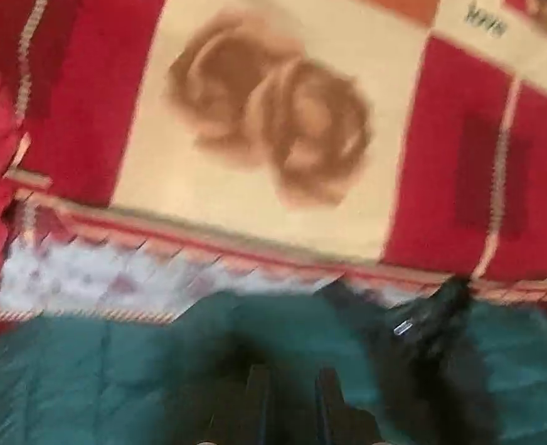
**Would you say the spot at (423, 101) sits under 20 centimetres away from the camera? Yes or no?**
no

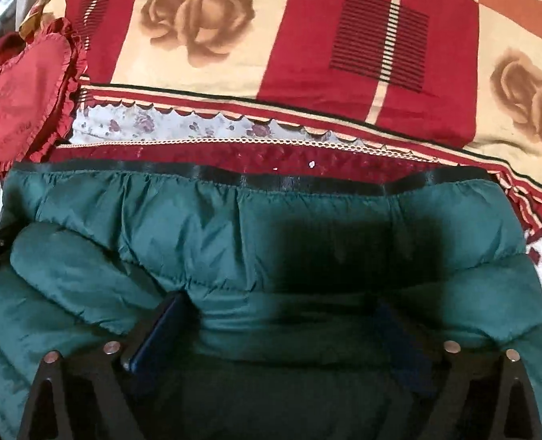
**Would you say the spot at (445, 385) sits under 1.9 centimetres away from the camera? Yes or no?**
no

